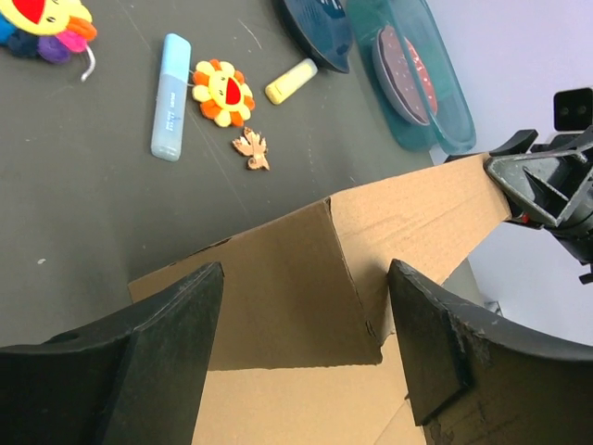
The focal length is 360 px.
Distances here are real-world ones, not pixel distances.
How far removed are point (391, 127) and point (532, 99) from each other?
28.7 cm

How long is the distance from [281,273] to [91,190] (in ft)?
0.562

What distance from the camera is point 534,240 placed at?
70.2 centimetres

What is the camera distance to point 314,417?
331 mm

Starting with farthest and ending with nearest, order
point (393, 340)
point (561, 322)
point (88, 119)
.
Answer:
point (561, 322) > point (393, 340) > point (88, 119)

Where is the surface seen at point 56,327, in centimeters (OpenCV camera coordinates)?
(-14.4, 6.1, 21.0)

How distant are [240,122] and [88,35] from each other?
0.457 ft

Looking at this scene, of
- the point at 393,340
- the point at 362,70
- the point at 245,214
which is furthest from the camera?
the point at 362,70

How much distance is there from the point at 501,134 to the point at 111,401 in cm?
80.6

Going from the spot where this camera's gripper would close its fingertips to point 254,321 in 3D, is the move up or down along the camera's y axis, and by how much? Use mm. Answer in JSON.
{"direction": "down", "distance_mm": 26}

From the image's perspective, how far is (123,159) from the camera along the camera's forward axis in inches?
10.58

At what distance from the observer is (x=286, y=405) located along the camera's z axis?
12.31 inches

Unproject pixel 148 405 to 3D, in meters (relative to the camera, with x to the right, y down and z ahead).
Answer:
(-0.034, 0.041, 0.081)

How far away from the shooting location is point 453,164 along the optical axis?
0.248 m

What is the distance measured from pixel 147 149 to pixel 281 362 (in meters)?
0.207

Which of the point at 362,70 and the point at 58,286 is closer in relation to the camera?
the point at 58,286

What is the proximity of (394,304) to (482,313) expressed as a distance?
0.159 ft

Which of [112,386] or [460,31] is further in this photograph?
[460,31]

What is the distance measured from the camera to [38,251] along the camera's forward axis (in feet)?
0.703

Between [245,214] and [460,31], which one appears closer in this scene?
[245,214]

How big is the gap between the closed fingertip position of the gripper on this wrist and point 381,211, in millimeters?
44

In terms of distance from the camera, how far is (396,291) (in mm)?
133

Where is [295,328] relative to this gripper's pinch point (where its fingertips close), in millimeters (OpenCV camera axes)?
(-4, 25, 3)

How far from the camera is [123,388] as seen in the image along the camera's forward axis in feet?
0.229

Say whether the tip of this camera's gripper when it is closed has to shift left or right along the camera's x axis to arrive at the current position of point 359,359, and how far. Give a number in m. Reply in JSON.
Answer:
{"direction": "right", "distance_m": 0.021}

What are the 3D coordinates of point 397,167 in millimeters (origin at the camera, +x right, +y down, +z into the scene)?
(162, -95, 613)

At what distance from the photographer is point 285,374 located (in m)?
0.322
